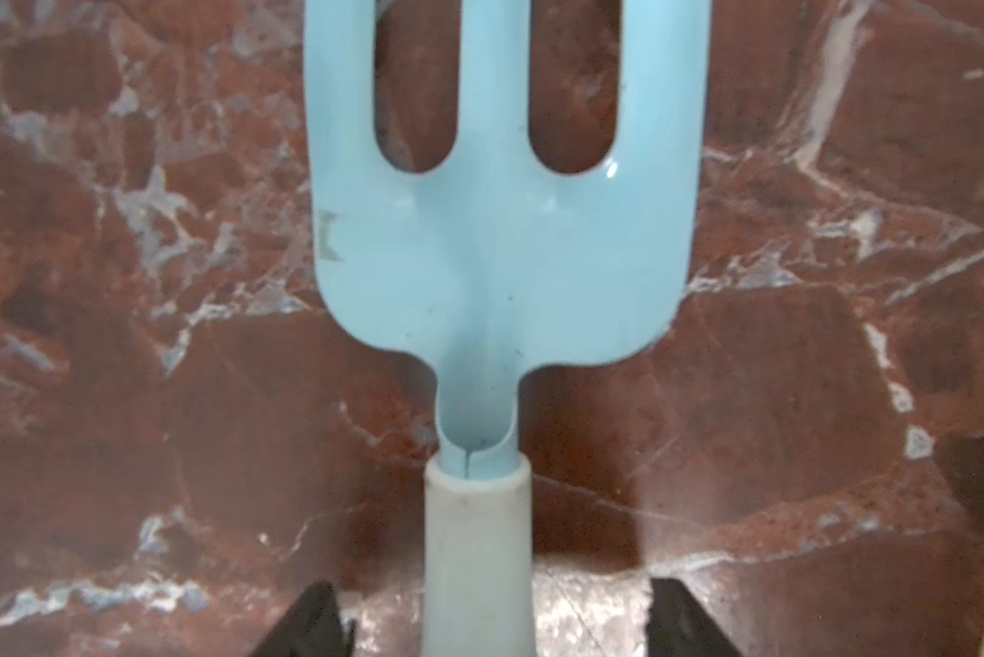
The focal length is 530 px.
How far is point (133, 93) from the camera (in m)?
0.090
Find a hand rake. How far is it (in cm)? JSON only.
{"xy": [499, 249], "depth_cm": 8.4}
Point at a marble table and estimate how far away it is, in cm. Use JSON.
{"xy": [27, 249], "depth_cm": 9.3}
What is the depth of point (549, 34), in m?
0.089
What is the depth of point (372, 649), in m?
0.106
